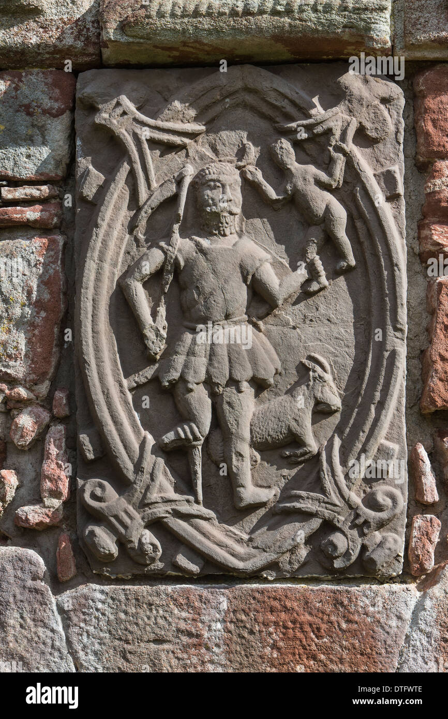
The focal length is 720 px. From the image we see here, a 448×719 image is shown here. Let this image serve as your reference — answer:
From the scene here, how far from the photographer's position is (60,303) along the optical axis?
2.65m

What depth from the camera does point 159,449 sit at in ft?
8.31

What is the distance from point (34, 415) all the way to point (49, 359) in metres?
0.21

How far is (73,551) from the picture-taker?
100 inches

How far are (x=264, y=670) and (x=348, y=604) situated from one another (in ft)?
1.20

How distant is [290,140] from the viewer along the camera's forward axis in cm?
264

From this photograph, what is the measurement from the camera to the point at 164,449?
252 centimetres

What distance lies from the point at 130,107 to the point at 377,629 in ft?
6.73

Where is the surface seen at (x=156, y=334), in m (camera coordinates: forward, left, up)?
(2.55, 0.24, 0.09)

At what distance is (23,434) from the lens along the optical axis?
2598mm

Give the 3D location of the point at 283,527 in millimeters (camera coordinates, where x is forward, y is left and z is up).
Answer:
(2492, -207, -584)

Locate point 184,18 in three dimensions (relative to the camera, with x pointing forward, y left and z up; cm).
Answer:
(253, 14, 120)

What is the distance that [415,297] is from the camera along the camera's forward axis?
269 centimetres

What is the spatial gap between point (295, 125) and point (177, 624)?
71.6 inches

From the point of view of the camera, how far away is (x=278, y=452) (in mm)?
2559

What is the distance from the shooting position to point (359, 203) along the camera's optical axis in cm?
261

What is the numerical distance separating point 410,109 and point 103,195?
121cm
